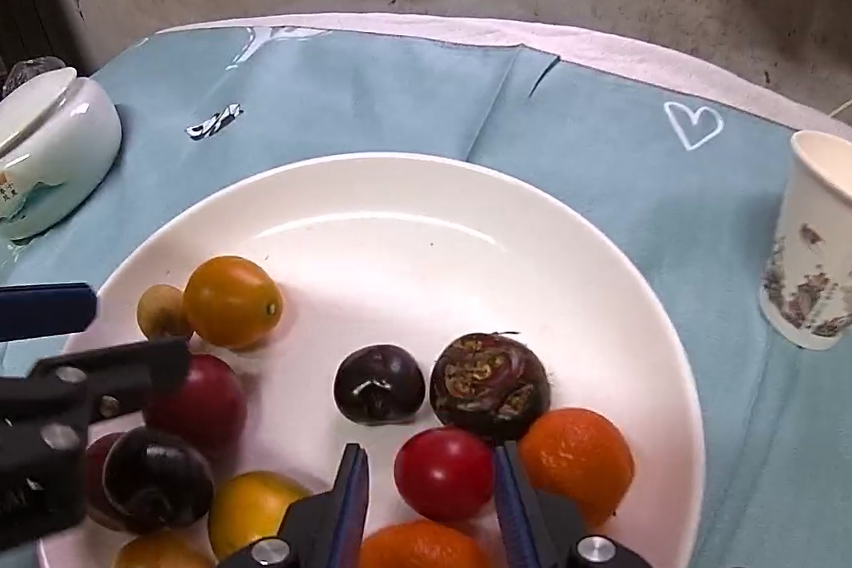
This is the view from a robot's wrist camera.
Which would a tape measure from the camera show a smaller reading for, the white lidded ceramic jar or the red tomato seen at (x=445, y=473)?
the red tomato

Which would be the incorrect pick if the instruction was 'take the one on the left in this view', the paper cup or the white lidded ceramic jar?
the paper cup

Trimming the image upward from its lower edge, which of the mottled dark fruit seen at (x=488, y=384) or the white lidded ceramic jar is the first to be trimmed off?
the mottled dark fruit

Consider two claims. First: the red tomato seen at (x=445, y=473) is farther from the lens than the white lidded ceramic jar. Second: the white lidded ceramic jar is farther from the lens than the red tomato seen at (x=445, y=473). Which one is correct, the first claim or the second claim?
the second claim

If the aim is to nudge the paper cup so it ends up further from the mottled dark fruit seen at (x=488, y=384), should the gripper contact the paper cup on its right or left side from the camera's perspective?
left

Does nudging the white lidded ceramic jar on its left side, as the camera sees it, move it closer or farther, relative to the dark plum?
closer

